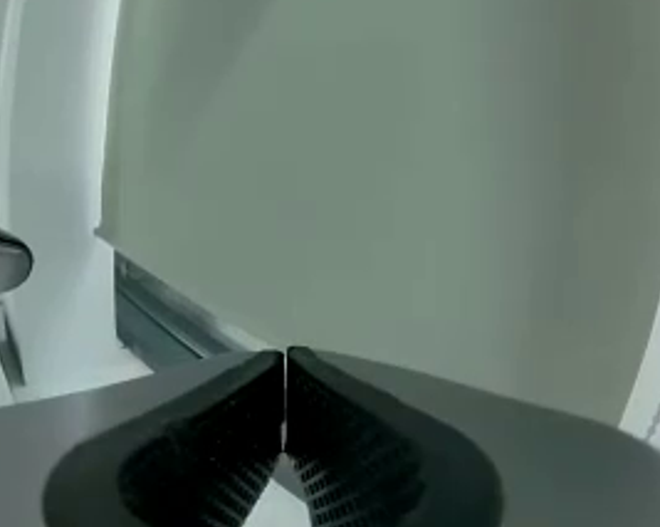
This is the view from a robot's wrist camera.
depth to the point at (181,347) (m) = 0.749
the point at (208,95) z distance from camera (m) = 0.376
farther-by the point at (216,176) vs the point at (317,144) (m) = 0.085
